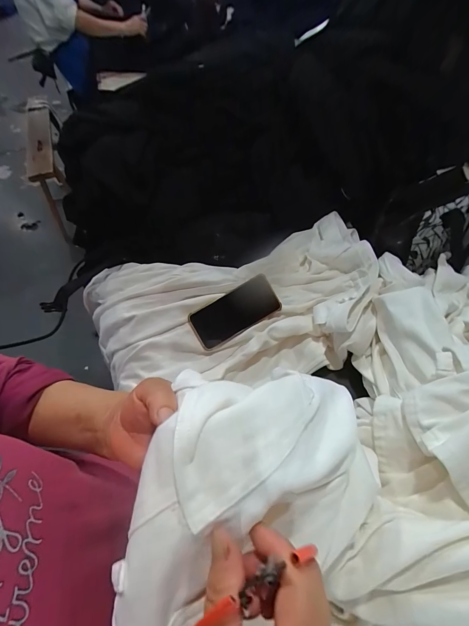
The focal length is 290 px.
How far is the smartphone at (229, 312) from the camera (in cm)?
55.1
